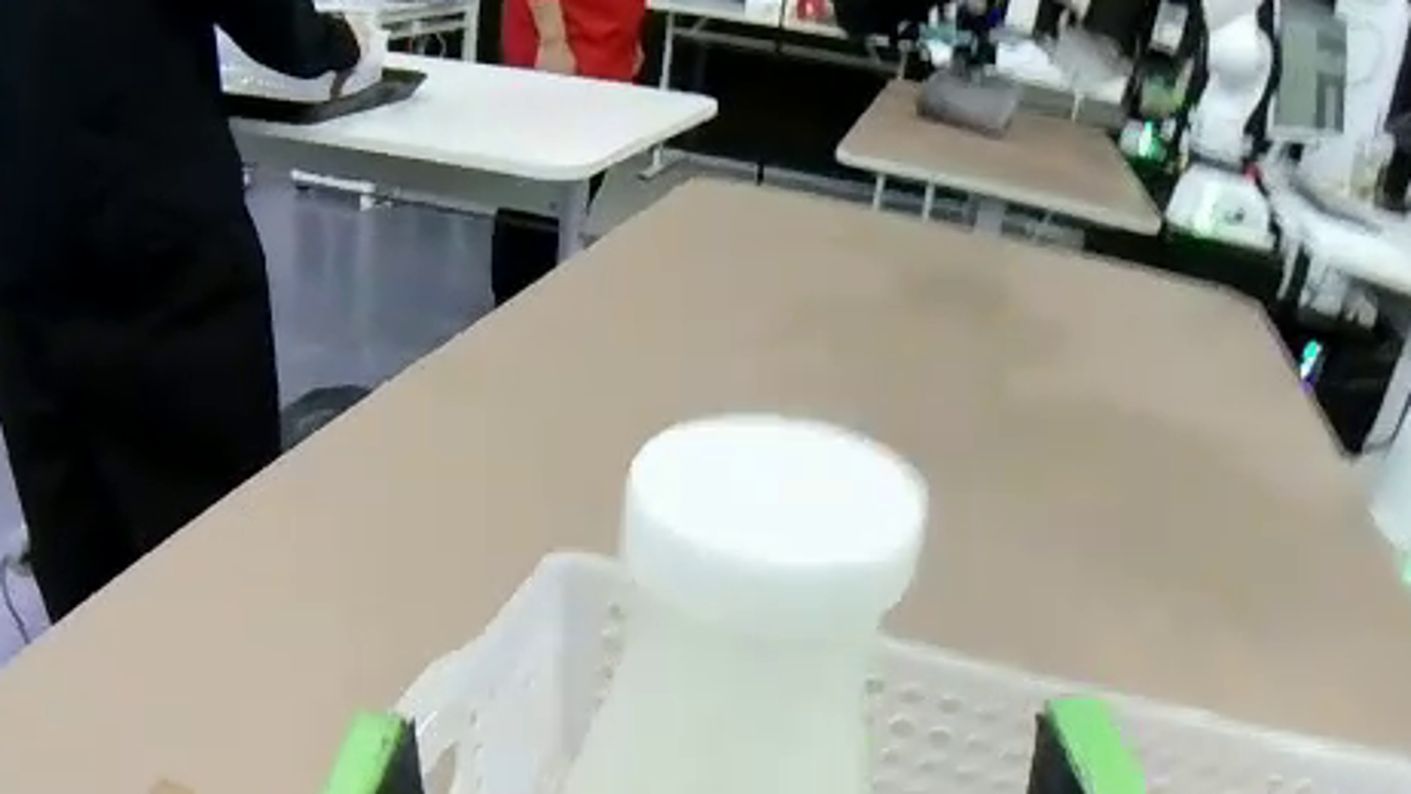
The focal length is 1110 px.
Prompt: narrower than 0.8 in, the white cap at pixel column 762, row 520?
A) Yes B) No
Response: B) No

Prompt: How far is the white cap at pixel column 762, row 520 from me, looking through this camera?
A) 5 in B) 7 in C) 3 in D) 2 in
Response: B) 7 in

